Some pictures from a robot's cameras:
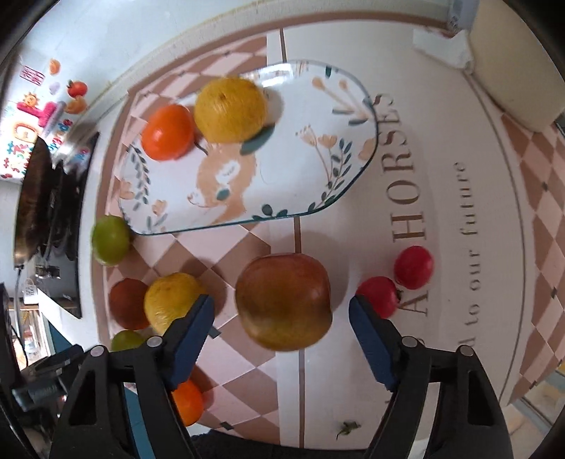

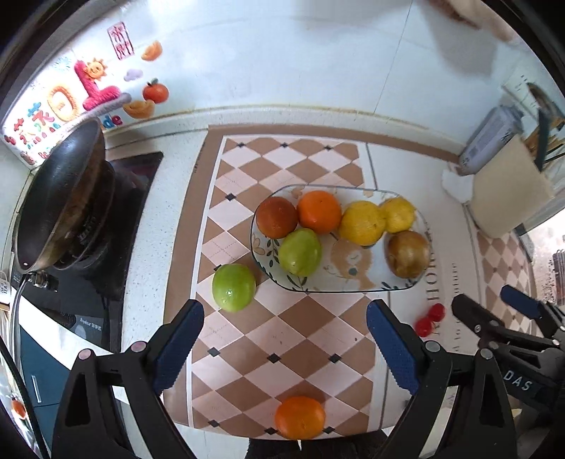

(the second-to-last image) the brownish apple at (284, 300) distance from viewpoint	11 centimeters.
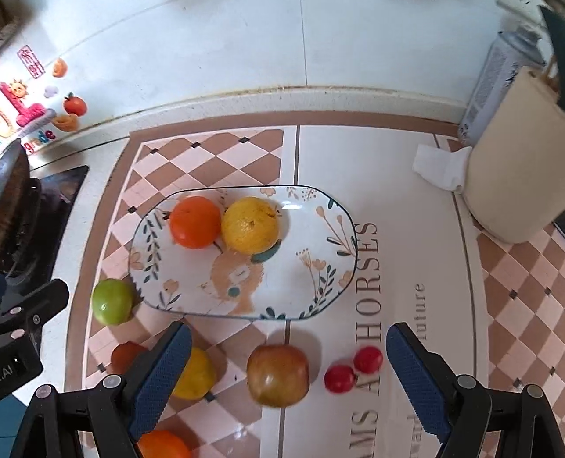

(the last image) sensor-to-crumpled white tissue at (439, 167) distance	34 centimeters.
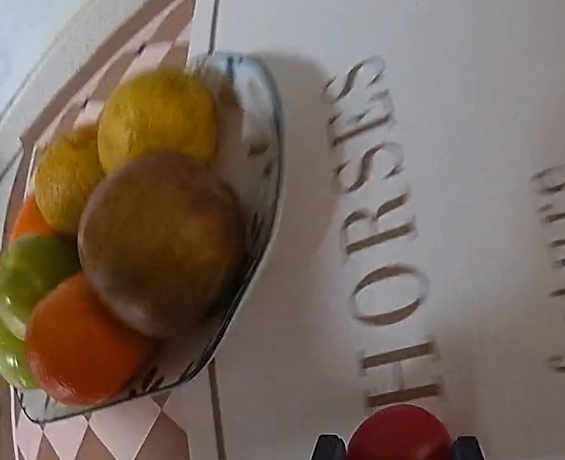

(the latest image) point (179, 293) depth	15 centimeters.
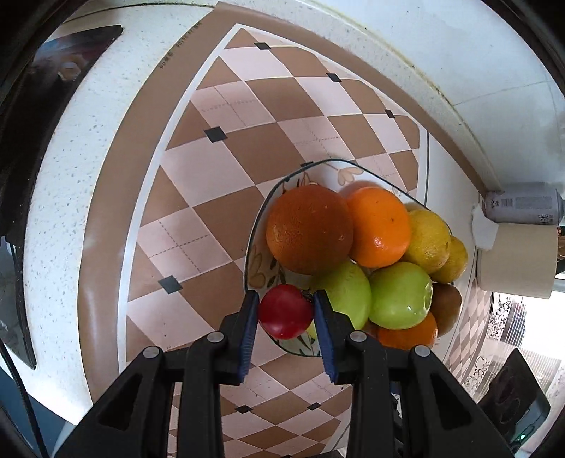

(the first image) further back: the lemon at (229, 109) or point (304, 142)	Point (304, 142).
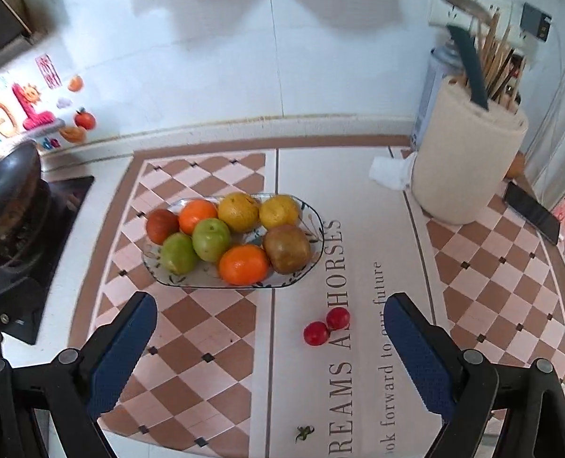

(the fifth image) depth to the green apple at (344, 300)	13 centimeters.
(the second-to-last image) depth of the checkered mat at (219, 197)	15 centimeters.
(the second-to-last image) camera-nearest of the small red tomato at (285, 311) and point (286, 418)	The small red tomato at (285, 311).
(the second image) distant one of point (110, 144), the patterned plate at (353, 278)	Point (110, 144).
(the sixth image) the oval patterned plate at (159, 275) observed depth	39 centimeters.
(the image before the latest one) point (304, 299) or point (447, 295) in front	Point (304, 299).
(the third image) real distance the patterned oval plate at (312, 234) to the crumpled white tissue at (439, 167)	22 centimeters.
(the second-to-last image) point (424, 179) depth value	23 centimeters.
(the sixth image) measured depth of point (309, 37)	40 centimeters.
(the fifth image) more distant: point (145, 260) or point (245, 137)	Point (245, 137).
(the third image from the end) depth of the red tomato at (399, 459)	11 centimeters.
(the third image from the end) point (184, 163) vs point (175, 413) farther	Point (175, 413).
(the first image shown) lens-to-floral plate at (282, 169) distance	17 centimeters.
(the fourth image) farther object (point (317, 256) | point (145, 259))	Point (317, 256).
